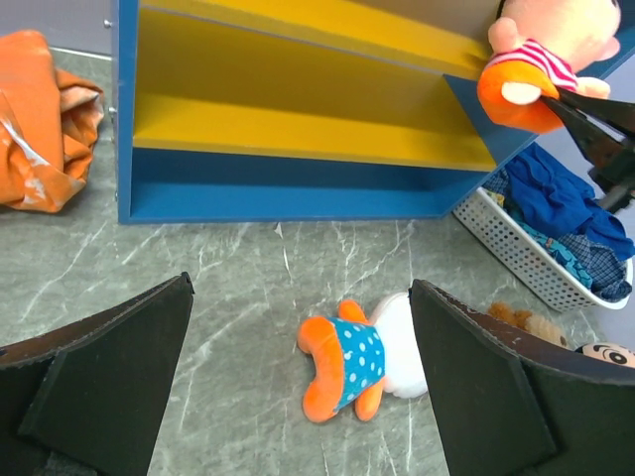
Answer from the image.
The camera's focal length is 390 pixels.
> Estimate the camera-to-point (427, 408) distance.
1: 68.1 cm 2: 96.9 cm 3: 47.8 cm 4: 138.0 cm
3
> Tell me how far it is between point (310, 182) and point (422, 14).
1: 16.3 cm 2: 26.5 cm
2
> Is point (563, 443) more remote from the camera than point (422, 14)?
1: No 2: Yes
1
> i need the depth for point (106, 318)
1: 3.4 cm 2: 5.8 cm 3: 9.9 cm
3
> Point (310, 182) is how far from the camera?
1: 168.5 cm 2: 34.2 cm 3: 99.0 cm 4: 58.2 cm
4
